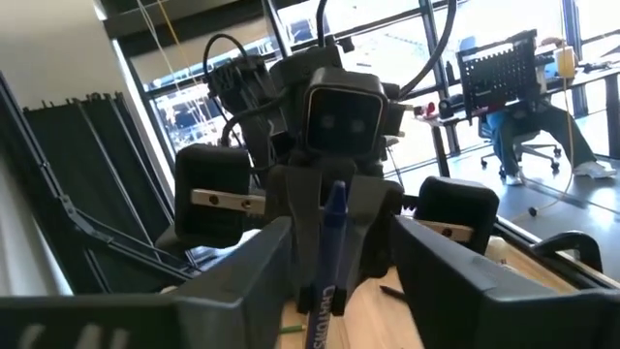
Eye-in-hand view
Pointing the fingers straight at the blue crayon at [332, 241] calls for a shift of 0.2 inches left and 0.5 inches down.
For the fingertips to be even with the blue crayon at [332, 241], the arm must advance 0.5 inches.
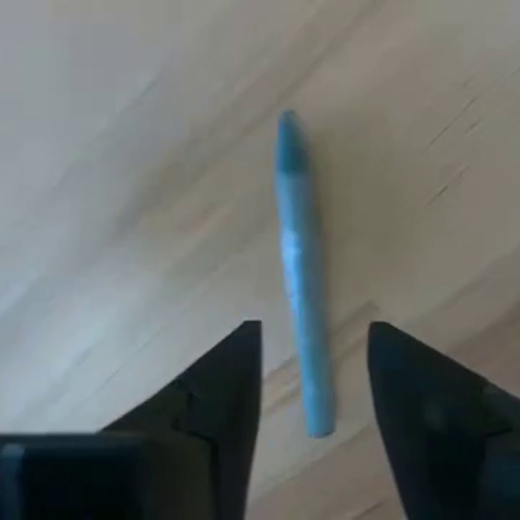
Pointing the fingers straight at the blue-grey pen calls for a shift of 0.2 inches left and 0.4 inches up.
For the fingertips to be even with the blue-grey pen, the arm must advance 0.8 inches.
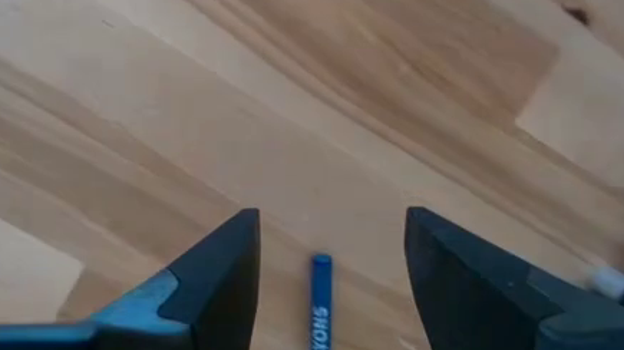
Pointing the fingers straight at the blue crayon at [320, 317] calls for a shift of 0.0 inches left and 3.0 inches down.
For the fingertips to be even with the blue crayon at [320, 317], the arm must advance 2.3 inches.
